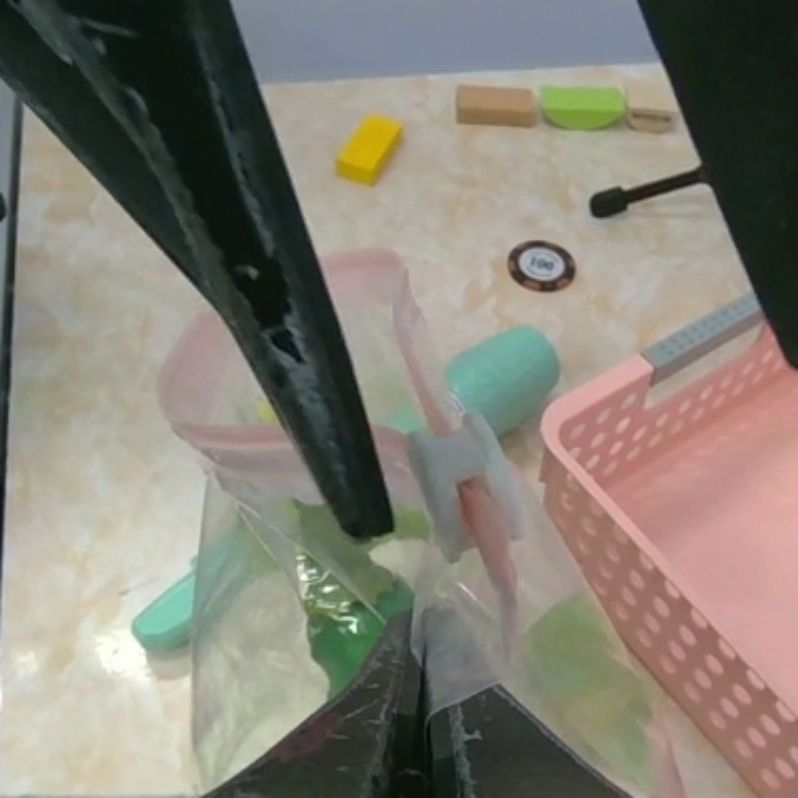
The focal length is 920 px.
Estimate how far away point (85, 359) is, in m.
0.473
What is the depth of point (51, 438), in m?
0.446
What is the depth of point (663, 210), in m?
0.574
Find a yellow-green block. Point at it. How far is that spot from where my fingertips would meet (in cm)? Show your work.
Where the fingertips would meet: pixel (428, 631), depth ≈ 14.9 cm
Yellow-green block: pixel (585, 108), depth ≈ 60.3 cm
Forward = object depth - fingertip depth = 60.3 - 14.9 = 45.4 cm
Right of the fingertips ≈ 9.2 cm
Down from the fingertips ≈ -28.3 cm
Distance = √(forward² + right² + down²) = √(45.4² + 9.2² + (-28.3)²) = 54.3 cm
